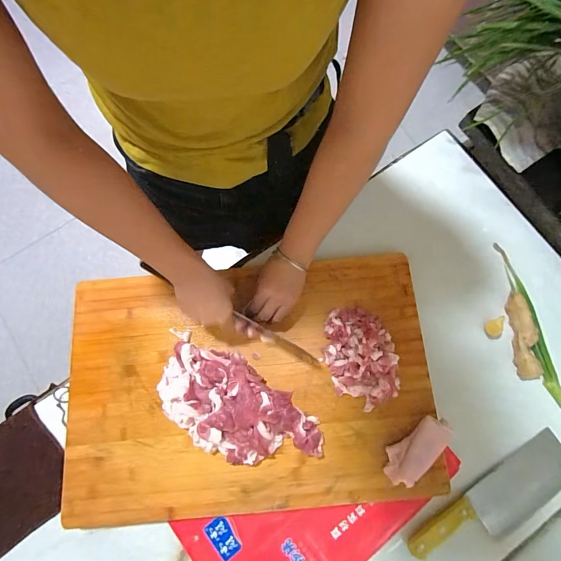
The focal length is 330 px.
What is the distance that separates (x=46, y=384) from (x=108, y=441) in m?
0.978

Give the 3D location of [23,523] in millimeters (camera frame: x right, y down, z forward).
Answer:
(-401, 379, 507)

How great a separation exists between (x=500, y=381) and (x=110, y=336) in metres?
0.656

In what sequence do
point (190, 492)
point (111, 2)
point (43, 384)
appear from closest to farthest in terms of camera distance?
point (111, 2)
point (190, 492)
point (43, 384)

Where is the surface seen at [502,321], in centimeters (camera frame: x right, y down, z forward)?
(37.1, 6.9, 54.2)

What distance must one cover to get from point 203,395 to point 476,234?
554 millimetres

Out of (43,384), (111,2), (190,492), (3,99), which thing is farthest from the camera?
(43,384)

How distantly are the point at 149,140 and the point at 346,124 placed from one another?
9.37 inches

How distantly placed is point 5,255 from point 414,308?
152.4 cm

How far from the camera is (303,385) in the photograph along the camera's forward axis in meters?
0.511

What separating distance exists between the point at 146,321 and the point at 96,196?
0.253 m

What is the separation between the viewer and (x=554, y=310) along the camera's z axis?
1.815ft

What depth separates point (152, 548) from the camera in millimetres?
503

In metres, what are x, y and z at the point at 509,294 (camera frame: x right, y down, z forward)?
(0.392, 0.025, 0.556)

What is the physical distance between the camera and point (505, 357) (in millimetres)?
550

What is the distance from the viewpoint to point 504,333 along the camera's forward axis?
1.819 ft

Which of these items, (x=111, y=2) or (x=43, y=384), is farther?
(x=43, y=384)

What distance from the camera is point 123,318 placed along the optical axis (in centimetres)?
54.5

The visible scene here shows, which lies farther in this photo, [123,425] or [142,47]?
[123,425]

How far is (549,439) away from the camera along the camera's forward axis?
0.515 meters

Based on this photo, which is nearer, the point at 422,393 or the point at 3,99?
the point at 3,99

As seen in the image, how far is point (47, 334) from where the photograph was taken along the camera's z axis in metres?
1.271

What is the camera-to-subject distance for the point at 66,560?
19.64 inches
